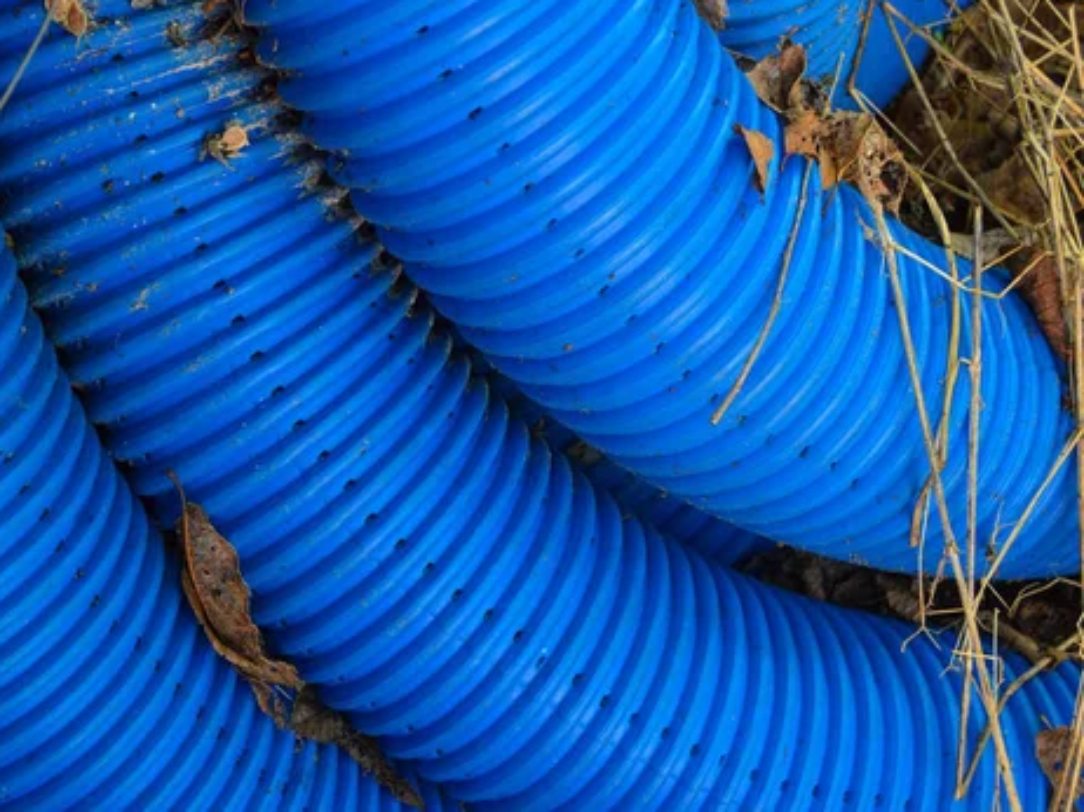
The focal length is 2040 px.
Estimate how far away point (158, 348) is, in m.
0.582
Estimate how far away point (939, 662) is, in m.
0.679
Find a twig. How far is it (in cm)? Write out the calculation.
Location: (775, 301)
Opposite edges: (719, 423), (810, 165)
Span in the image = √((810 - 719)² + (423 - 165)²) = 274 px
Physical span ≈ 8.0 cm
Depth = focal length · physical span / span in the image = 2040 · 8.0 / 274 = 59.6 cm
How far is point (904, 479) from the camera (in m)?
0.627
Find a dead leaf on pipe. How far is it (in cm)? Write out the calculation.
Location: (829, 130)
Opposite edges: (759, 62), (899, 198)
Span in the image = √((899 - 759)² + (198 - 62)²) = 195 px
Physical span ≈ 6.0 cm
Depth = focal length · physical span / span in the image = 2040 · 6.0 / 195 = 62.8 cm
